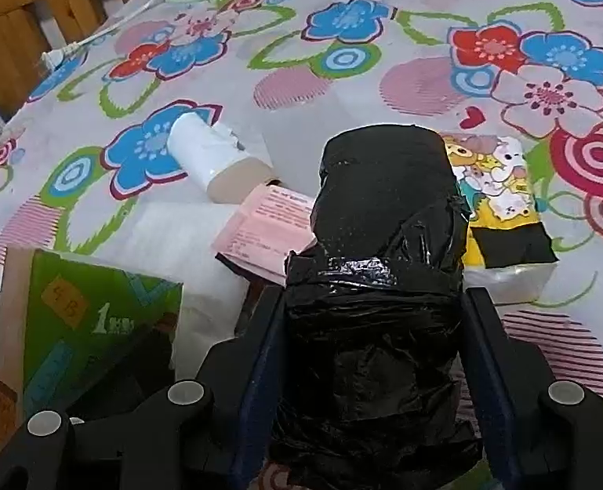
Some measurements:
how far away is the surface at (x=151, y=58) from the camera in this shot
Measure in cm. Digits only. 39.3
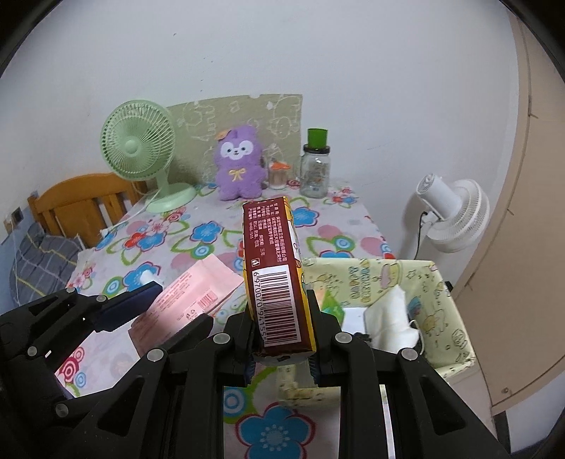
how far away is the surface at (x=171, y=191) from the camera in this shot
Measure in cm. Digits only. 59.9
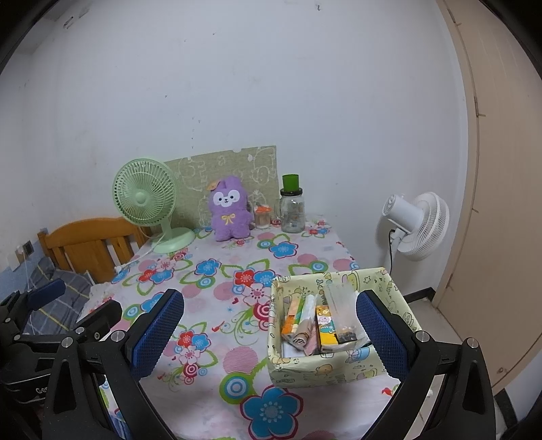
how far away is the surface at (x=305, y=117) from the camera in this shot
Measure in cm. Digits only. 66.7
